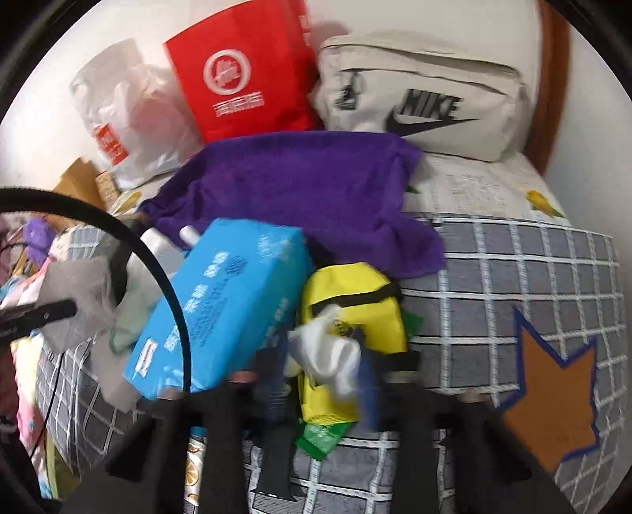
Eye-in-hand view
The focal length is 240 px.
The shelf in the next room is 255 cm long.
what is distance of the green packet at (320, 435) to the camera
13.2 cm
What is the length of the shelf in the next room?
The shelf in the next room is 255 cm long.
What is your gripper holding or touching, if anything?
My gripper doesn't appear to be holding anything, though its dark parts overlap the yellow pouch and white item in view.
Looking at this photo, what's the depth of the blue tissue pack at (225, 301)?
14.0 cm
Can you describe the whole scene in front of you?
A cluttered surface covered with a grey and white checked fabric holds a purple cloth, a blue pack, a yellow pouch and a brown star with a blue edge. Behind them are a white plastic bag, a red bag and a pale Nike bag against a light wall. Dark gripper parts show in the foreground.
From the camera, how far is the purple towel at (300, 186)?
28.4 cm
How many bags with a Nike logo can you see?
There is one bag with a Nike logo.
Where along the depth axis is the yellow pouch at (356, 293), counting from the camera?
15.9 cm
